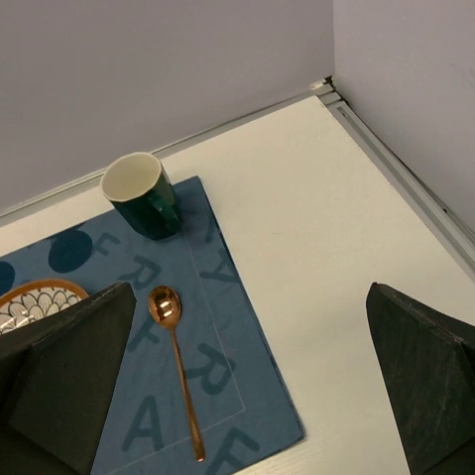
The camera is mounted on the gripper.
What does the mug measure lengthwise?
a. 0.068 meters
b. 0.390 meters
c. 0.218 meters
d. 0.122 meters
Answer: d
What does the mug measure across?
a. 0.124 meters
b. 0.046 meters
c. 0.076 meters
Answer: c
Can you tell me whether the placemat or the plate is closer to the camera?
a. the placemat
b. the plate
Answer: a
